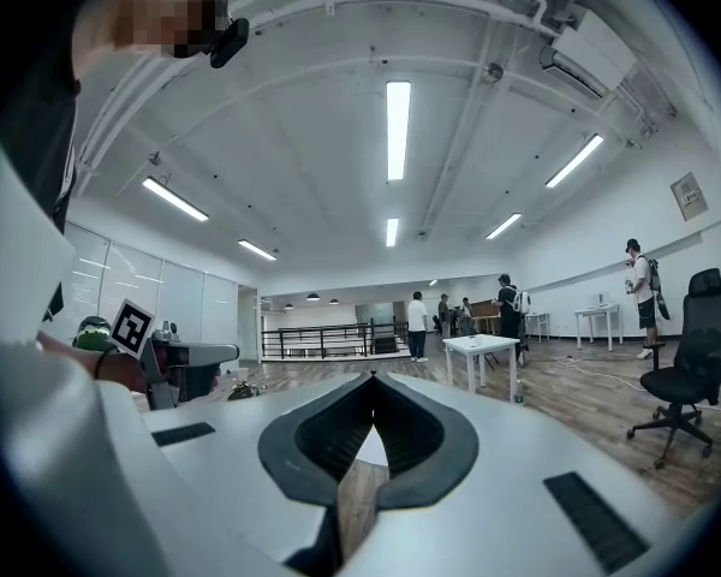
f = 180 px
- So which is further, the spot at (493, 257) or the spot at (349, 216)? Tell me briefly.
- The spot at (493, 257), I'd say.
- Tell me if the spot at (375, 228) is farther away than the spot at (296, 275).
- no
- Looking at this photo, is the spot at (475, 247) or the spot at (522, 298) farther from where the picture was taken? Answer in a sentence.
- The spot at (475, 247) is the farther one.
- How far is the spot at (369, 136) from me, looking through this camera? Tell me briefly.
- Depth: 219 centimeters.
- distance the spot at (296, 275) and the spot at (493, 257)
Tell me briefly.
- About 623 centimeters.
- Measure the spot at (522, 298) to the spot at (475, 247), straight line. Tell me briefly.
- Straight line: 321 centimeters.
